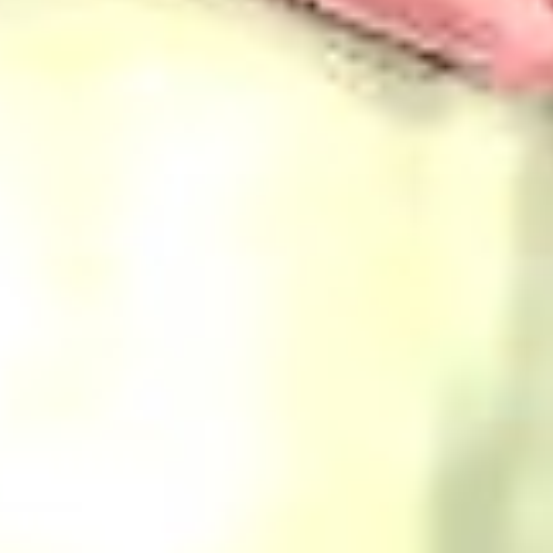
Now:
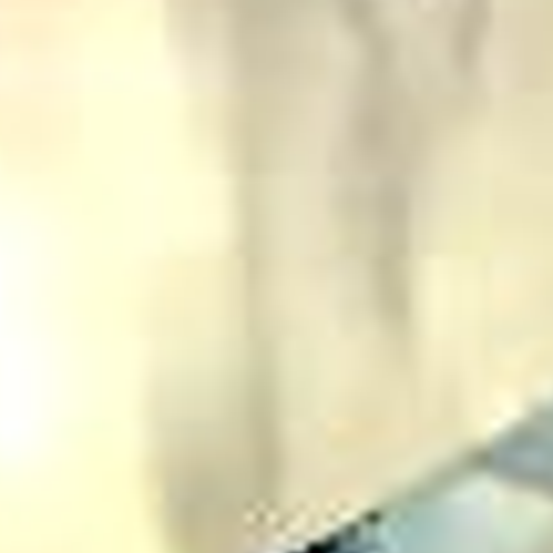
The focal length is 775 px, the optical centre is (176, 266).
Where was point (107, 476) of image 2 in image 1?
out of view
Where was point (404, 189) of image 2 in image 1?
out of view
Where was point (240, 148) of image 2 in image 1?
out of view
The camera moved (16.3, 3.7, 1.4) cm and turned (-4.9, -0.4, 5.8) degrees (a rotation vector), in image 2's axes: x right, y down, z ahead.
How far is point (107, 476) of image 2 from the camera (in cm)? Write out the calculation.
In image 1: out of view, so can't triangulate
Depth ≈ 31.6 cm
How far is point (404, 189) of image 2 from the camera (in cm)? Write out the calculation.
In image 1: out of view, so can't triangulate
Depth ≈ 39.6 cm
